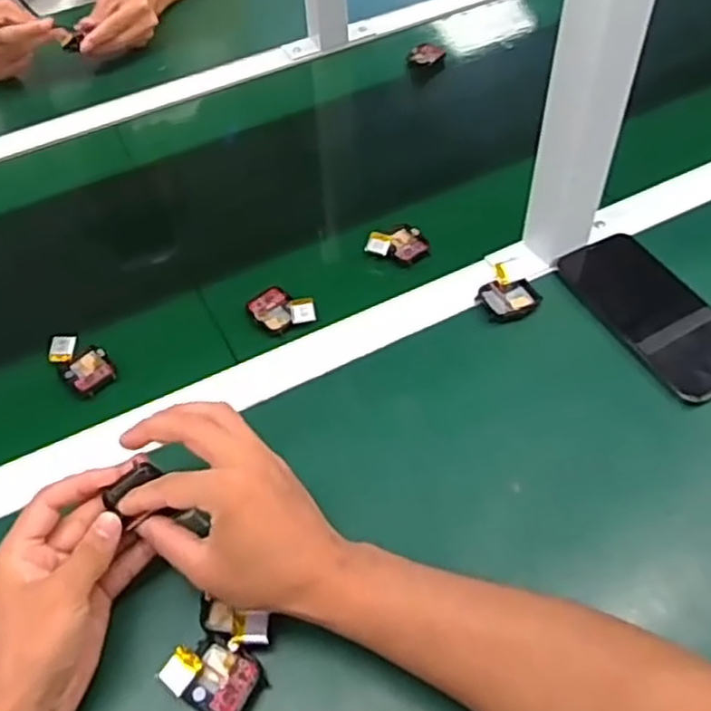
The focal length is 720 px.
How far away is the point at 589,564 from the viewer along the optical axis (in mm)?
468

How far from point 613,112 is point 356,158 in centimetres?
50.7

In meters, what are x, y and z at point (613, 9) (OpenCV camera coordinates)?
(0.162, -0.218, 0.437)

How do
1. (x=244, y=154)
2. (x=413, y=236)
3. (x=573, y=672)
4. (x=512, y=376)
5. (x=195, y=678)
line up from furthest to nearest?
(x=244, y=154) > (x=413, y=236) > (x=512, y=376) > (x=195, y=678) > (x=573, y=672)

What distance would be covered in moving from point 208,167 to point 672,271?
70.4 cm

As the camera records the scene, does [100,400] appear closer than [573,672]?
No

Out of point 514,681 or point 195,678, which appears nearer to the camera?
point 514,681

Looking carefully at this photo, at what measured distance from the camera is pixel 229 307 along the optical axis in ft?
1.994

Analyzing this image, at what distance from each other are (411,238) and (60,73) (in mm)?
748

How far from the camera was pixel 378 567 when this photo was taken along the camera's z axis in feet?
1.367

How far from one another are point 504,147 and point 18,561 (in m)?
0.692

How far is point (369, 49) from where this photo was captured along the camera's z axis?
2.686 ft

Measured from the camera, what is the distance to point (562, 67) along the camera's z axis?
49.0 cm

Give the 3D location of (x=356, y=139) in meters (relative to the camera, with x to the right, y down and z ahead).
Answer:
(0.001, -0.296, 0.953)

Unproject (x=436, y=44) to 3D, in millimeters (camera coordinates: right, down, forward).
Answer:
(96, -369, 817)

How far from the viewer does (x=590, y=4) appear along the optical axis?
441mm

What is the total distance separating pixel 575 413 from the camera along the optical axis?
52.6cm

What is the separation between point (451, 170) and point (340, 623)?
655mm

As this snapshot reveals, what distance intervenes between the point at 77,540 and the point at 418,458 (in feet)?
0.756

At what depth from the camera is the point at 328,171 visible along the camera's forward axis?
1005mm

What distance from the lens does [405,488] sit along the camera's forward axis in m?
0.512

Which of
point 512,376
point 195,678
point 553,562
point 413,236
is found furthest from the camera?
point 413,236

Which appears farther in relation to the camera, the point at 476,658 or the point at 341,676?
the point at 341,676
